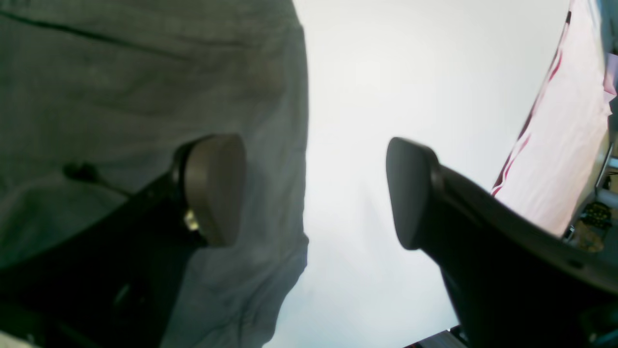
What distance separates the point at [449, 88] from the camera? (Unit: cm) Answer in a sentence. That's 25.3 centimetres.
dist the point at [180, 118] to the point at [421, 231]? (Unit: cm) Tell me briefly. Around 11.5 centimetres, point to point.
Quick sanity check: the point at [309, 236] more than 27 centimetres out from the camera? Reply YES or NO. NO
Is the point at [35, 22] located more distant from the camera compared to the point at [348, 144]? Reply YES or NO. NO
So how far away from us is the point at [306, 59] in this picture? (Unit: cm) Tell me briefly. About 15.6 centimetres.
